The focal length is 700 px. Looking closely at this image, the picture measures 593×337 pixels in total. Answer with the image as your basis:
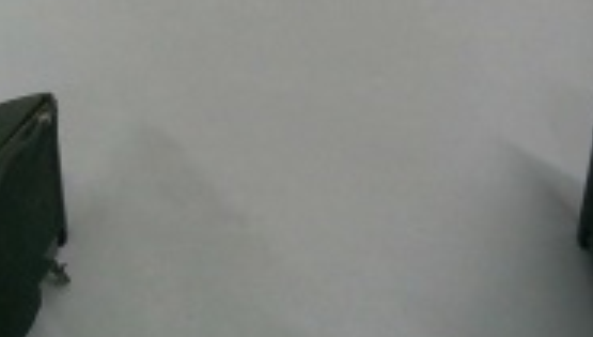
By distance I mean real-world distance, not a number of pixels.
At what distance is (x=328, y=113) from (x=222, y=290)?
0.033 m

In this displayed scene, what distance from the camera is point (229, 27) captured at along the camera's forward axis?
12.0 centimetres

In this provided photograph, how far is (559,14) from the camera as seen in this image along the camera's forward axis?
124 mm

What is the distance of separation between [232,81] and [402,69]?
0.029 metres

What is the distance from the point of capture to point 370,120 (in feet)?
0.374

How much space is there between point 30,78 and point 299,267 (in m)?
0.055

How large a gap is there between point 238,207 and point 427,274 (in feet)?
0.097

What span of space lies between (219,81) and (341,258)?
0.035 meters

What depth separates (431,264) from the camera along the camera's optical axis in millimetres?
105

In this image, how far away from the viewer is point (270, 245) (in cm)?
10.5

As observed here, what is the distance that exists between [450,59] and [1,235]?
0.079 m

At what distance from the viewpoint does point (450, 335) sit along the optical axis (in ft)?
0.333

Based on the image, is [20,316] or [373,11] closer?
[20,316]

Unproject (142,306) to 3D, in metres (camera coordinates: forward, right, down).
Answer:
(0.101, -0.022, 0.019)

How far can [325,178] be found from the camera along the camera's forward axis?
110 millimetres

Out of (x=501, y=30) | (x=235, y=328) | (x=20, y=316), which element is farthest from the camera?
(x=501, y=30)

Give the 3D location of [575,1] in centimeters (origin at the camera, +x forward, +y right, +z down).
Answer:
(12.5, 5.0, -3.0)

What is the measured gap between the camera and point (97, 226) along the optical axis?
0.345 feet

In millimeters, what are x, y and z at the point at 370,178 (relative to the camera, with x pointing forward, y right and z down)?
(110, 11, 1)

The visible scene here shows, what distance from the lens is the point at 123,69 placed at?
0.379ft

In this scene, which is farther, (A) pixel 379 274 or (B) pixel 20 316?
(A) pixel 379 274

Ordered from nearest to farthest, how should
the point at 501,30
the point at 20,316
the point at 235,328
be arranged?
the point at 20,316 → the point at 235,328 → the point at 501,30
